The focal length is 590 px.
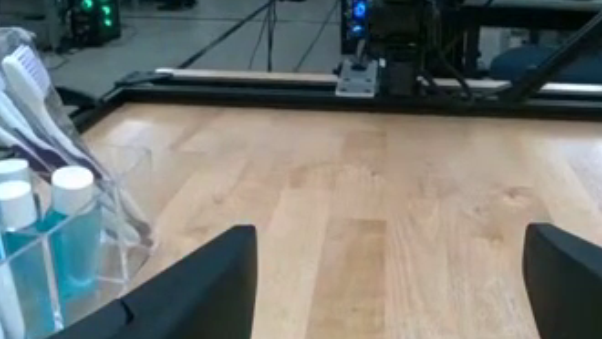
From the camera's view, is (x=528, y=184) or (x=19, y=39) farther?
(x=528, y=184)

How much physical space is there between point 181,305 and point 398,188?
0.477 meters

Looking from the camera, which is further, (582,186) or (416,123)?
(416,123)

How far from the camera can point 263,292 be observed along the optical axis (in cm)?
40.2

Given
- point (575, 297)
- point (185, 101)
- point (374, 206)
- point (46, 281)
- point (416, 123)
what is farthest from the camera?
point (185, 101)

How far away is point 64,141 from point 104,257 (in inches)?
3.23

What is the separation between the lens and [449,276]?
0.414 meters

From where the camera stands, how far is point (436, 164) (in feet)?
1.919

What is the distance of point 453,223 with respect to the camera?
1.580ft

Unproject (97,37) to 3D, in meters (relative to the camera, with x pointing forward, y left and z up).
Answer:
(4.424, 1.505, 0.985)

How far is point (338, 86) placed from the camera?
2.518 feet

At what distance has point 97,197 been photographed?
0.367m

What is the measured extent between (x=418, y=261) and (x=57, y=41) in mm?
4346

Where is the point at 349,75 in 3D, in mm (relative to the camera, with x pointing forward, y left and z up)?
(803, -67, 129)

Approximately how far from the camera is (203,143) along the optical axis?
2.129ft

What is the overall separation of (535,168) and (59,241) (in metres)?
0.439

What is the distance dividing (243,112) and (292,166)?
0.177 m

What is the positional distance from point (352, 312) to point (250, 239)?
0.294 metres

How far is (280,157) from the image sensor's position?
2.001ft

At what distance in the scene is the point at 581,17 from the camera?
4.080ft

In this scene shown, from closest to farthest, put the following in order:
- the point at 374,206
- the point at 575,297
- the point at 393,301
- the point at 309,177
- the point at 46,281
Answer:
the point at 575,297 < the point at 46,281 < the point at 393,301 < the point at 374,206 < the point at 309,177

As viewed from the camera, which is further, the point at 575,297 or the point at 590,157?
the point at 590,157

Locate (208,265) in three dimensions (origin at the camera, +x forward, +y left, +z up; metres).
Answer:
(0.087, 0.013, -0.014)
